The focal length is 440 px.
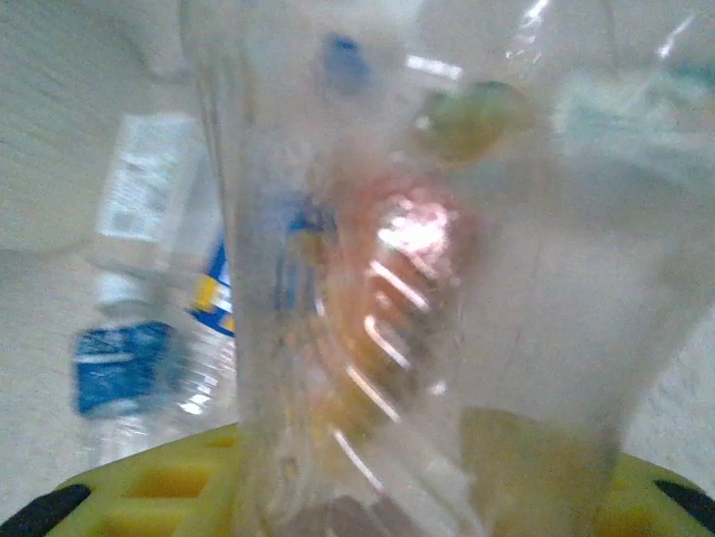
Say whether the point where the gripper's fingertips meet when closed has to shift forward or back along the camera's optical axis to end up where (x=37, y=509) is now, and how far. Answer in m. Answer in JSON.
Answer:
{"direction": "back", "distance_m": 0.036}

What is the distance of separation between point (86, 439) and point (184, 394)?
0.218ft

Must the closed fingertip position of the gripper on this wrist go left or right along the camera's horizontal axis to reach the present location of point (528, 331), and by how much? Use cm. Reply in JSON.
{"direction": "right", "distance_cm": 8.0}

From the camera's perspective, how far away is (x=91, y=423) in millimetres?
256

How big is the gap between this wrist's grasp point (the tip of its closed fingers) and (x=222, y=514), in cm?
4.2

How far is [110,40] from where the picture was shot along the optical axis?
1.156 feet

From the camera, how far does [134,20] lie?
0.418m

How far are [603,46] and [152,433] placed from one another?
0.323 metres

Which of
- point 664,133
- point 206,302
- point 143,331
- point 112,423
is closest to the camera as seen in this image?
point 664,133

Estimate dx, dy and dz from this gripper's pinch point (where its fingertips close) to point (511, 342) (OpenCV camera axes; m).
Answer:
(0.071, -0.001, 0.116)

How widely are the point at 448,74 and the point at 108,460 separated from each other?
0.980ft

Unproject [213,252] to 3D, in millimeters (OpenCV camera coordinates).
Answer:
(-79, -11, 239)

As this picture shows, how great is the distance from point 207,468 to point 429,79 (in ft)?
0.826

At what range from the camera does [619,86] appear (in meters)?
0.158

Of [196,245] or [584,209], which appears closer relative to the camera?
[584,209]

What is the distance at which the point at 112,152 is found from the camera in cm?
34.2

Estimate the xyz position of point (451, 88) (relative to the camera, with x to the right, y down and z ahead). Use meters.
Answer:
(0.055, -0.108, 0.257)

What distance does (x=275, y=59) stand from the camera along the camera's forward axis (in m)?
0.313

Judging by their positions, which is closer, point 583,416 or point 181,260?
point 583,416

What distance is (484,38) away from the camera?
25.3 centimetres

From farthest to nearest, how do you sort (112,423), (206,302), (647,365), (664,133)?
1. (112,423)
2. (206,302)
3. (647,365)
4. (664,133)

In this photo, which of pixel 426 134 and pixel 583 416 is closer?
pixel 583 416

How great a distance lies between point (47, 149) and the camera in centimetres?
30.4

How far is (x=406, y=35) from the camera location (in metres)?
0.277

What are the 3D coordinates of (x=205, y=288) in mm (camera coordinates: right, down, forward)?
(-81, 8, 230)

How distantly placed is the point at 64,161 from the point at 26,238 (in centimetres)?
8.1

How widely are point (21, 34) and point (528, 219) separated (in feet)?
1.095
